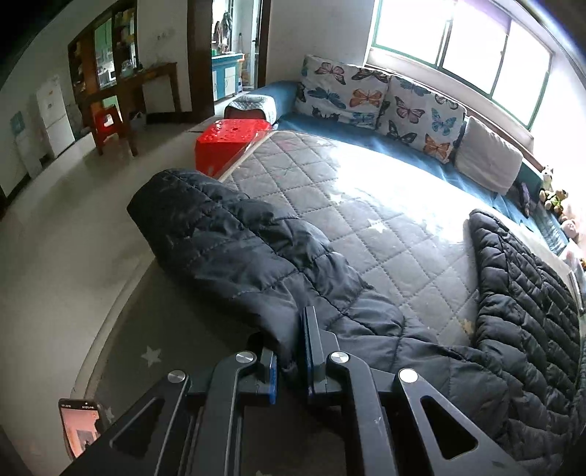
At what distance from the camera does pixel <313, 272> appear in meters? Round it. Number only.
0.16
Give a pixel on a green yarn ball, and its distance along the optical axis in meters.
No green yarn ball visible.
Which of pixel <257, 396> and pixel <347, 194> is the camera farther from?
pixel <347, 194>
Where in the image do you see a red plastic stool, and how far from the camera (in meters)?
<227, 143>, 0.84m
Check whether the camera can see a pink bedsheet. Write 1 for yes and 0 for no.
0
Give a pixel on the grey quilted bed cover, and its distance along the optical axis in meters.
<366, 204>, 0.35m
